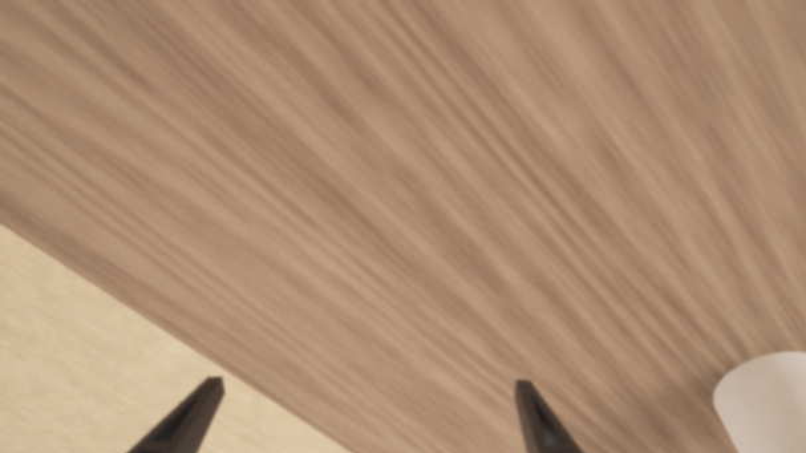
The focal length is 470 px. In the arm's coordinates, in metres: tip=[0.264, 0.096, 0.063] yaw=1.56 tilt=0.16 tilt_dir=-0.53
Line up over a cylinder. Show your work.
Cylinder: at (788, 416)
Spot straight below the gripper: (395, 266)
Error right in the image ≈ 0.120 m
Error up in the image ≈ -0.030 m
Image right, in the arm's axes = (cos(yaw), sin(yaw)) = (cos(1.56), sin(1.56)) = (0.011, 1.000)
Image up, in the arm's axes = (-sin(yaw), cos(yaw)) = (-1.000, 0.011)
Move = error right × image right + error up × image up = 0.120 × (0.011, 1.000) + (-0.030) × (-1.000, 0.011) = (0.031, 0.120) m
New position = tip + move = (0.264, 0.096) + (0.031, 0.120) = (0.295, 0.216) m
Distance to move = √(0.031² + 0.120²) = 0.124 m
Already lined up (within 0.02 m)? 0.124 ≥ 0.02, so no
